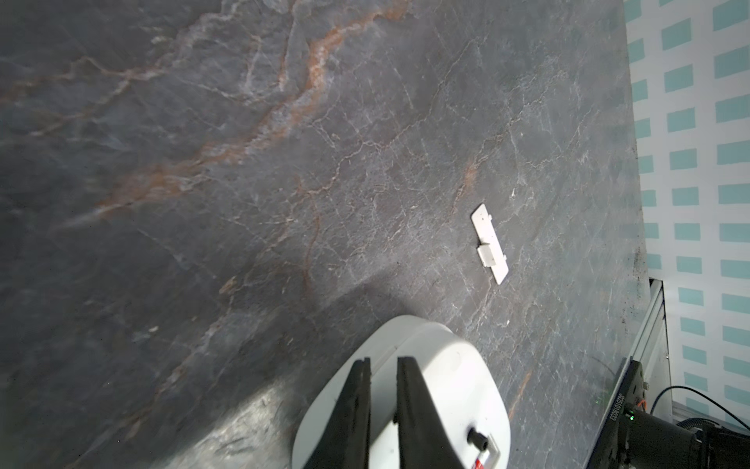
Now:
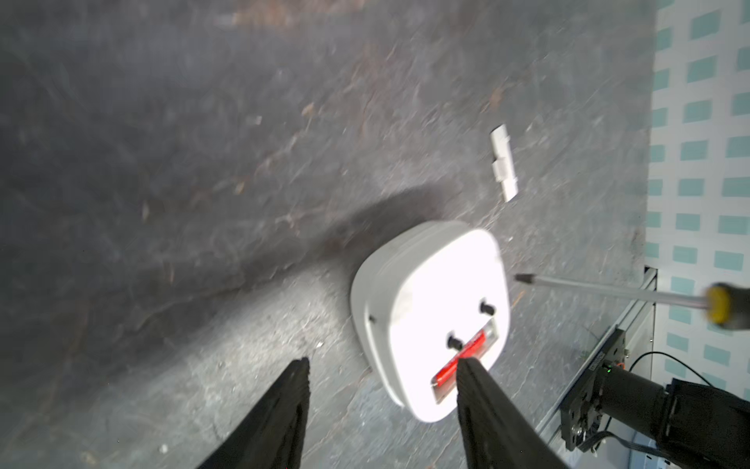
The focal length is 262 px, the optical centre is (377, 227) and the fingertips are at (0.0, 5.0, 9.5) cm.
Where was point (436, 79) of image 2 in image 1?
[397, 182]
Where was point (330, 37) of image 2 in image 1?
[249, 185]
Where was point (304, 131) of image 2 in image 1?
[226, 315]
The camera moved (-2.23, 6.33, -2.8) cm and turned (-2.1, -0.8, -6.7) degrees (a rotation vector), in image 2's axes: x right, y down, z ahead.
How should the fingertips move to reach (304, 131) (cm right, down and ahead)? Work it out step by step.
Same point in image 1: (226, 315)
Lens distortion: small
Corrected for the turn = (226, 315) rotated by (2.1, 0.8, 6.7) degrees = (224, 286)
Disparity in y = 286 − 131 = 155 px
Pixels from centre = 286 − 227 = 59 px
Depth = (focal length × move down − pixels from centre × move ahead) ÷ disparity = (262 × 6.33 − 59 × (-2.8)) ÷ 155 = (1658.46 − (-165.2)) ÷ 155 = 1823.66 ÷ 155 = 11.8 cm
Right of the camera ≈ -3.3 cm
Down from the camera ≈ -4.0 cm
From the fingertips = (right, down, depth) − fingertips = (-3.3, -4.0, 11.8) − (0.0, 5.0, 9.5) = (-3.3, -9.0, 2.3) cm
Would closing now pinch that exact spot? no
